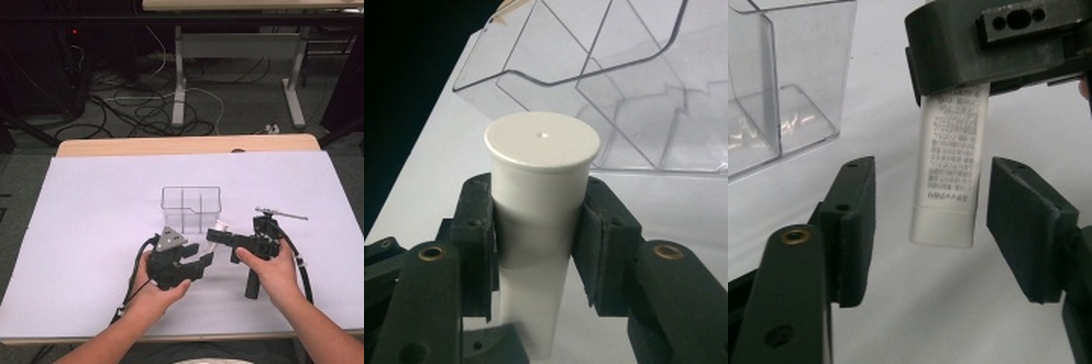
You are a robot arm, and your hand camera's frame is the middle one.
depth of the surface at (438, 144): 44.1 cm
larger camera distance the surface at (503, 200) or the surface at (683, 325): The surface at (503, 200)
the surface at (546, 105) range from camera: 16.4 cm
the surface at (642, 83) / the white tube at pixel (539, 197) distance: 7.2 cm
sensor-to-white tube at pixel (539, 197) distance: 7.7 cm
